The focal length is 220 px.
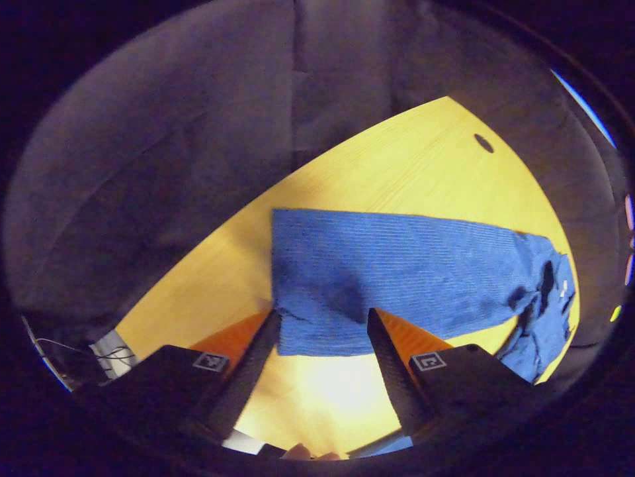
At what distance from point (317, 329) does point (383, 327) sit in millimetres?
77

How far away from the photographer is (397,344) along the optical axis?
9.6 centimetres

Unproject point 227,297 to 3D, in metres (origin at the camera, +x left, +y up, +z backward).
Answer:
(0.088, -0.065, -0.187)

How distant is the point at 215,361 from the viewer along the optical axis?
2.83 inches

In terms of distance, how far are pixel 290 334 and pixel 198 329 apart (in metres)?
0.097

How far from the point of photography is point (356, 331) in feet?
0.585

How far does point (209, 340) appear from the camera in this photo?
9.6 centimetres

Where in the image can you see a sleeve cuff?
[318, 318]

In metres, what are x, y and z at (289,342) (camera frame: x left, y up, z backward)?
(0.026, -0.108, -0.170)

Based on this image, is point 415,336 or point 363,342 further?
point 363,342

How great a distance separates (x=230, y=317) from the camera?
18.1cm

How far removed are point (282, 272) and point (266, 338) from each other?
8.3cm

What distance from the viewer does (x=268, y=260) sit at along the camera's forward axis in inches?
7.96

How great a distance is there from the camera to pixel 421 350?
0.288 ft

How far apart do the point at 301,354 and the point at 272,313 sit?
0.066 meters

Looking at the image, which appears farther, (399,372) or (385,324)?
(385,324)

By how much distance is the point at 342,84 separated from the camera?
0.404m

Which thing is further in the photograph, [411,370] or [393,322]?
[393,322]
